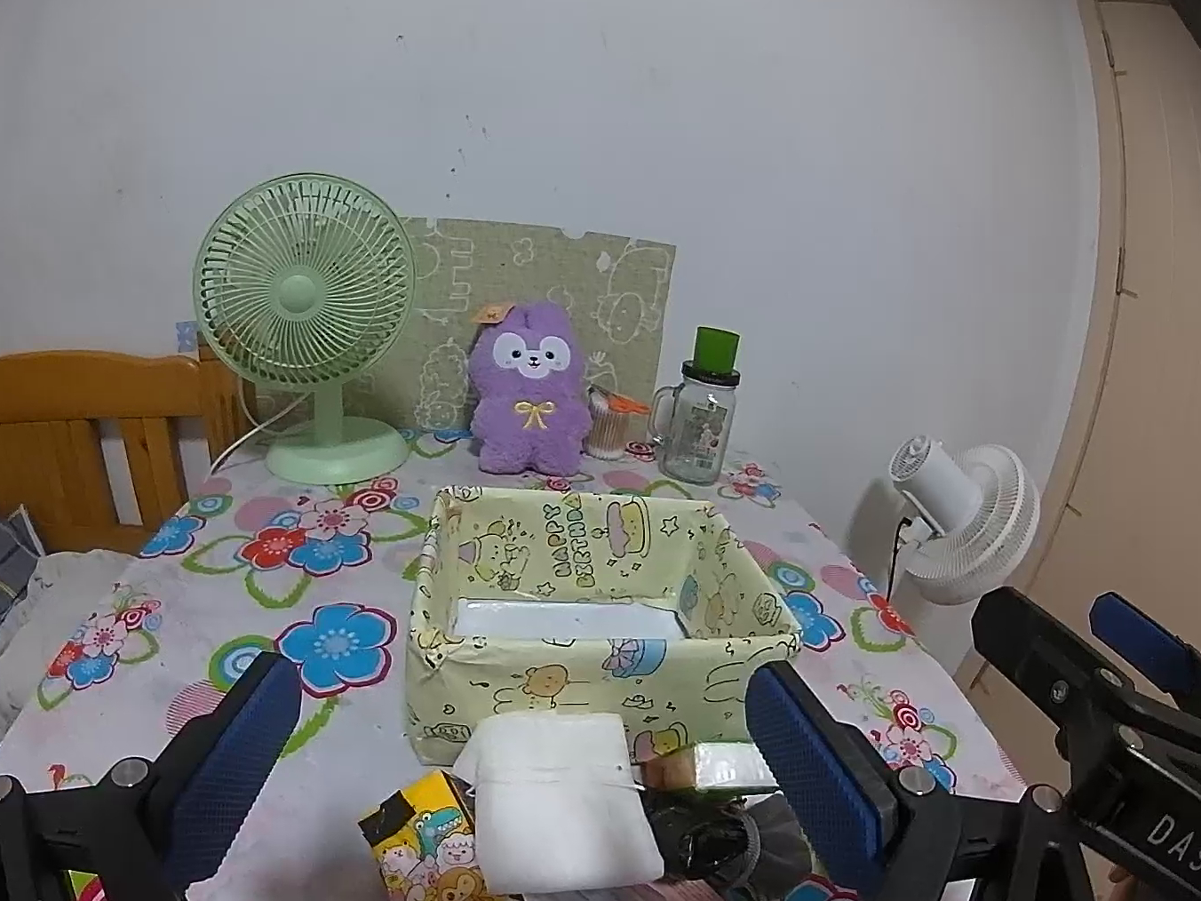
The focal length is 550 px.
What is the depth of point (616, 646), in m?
0.234
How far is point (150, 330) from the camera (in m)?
0.629
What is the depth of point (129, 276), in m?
0.589
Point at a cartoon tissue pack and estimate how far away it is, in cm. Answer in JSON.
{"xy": [419, 837], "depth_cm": 20.3}
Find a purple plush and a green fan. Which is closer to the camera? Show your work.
Purple plush: pixel (528, 363), depth ≈ 61.8 cm
Green fan: pixel (306, 264), depth ≈ 42.6 cm
Compare the depths: 42.6 < 61.8
Closer: green fan
